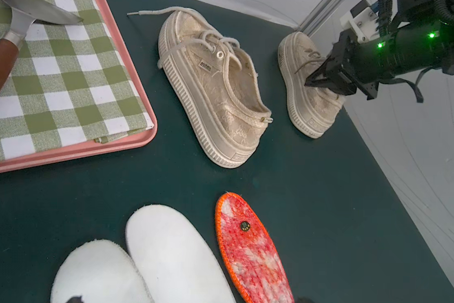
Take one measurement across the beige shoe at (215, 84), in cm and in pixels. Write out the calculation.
Real size ≈ 23.3 cm
Edge pixels: (175, 7), (252, 152)
Size in the image = sqrt((252 - 175)^2 + (152 - 7)^2) = 164 px
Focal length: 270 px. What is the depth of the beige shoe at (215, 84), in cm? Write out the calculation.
Depth = focal length * real size / size in the image = 270 * 23.3 / 164 = 38.4 cm
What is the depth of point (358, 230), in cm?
44.7
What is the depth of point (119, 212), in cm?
27.5
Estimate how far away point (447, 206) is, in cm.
55.3
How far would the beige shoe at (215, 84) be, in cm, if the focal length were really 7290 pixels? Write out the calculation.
Depth = focal length * real size / size in the image = 7290 * 23.3 / 164 = 1035.7 cm
